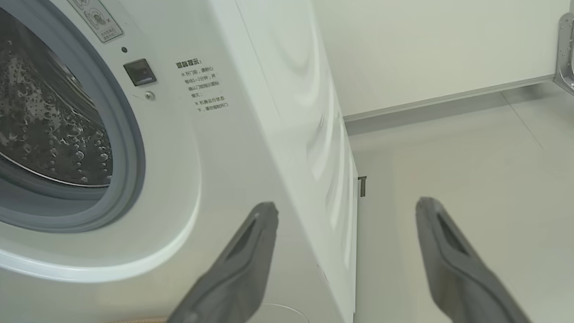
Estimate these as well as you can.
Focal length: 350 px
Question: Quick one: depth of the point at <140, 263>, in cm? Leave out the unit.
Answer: 51.6

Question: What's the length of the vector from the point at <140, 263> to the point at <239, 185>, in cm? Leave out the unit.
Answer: 23.1

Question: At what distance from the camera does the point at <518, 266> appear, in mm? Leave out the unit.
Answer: 545

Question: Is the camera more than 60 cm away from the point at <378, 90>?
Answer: yes

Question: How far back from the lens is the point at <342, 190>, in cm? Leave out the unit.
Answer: 64.2

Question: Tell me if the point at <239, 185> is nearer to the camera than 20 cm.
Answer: no

